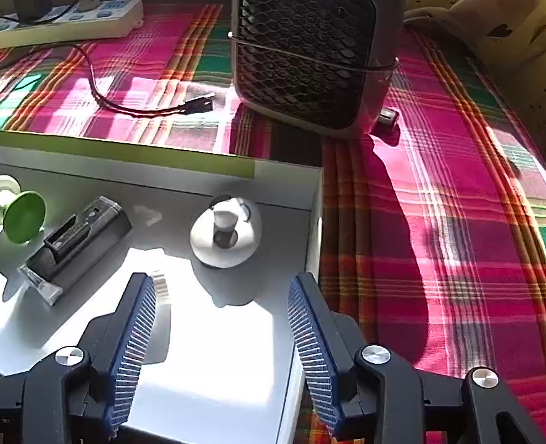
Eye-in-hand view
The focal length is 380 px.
Camera distance of pixel (x=194, y=183)? Report lengths in cm. Answer in JSON.
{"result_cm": 22.1}

Find the depth of pixel (x=259, y=201). Report lengths in cm. Answer in JSON.
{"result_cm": 22.6}

Measure the straight-line distance from pixel (x=259, y=201) to pixel (x=263, y=146). Report lengths in cm. Answer in JSON.
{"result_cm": 5.5}

For pixel (x=392, y=2) and pixel (x=313, y=351), whose distance to the camera is larger? Answer in JSON.
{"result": "pixel (x=392, y=2)"}

I want the one farther from the camera, pixel (x=57, y=154) or pixel (x=42, y=279). Answer in JSON.
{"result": "pixel (x=57, y=154)"}

Pixel (x=263, y=146) — depth? Report lengths in cm. Answer in JSON.
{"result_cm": 26.3}

Estimate, in the real 3D scene, the distance from pixel (x=313, y=351) to pixel (x=42, y=279). Report lengths in cm. Answer in JSON.
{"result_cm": 14.1}

How long would a straight line from pixel (x=194, y=183) to pixel (x=57, y=154) be? Report lengths in cm. Answer in JSON.
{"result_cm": 9.8}

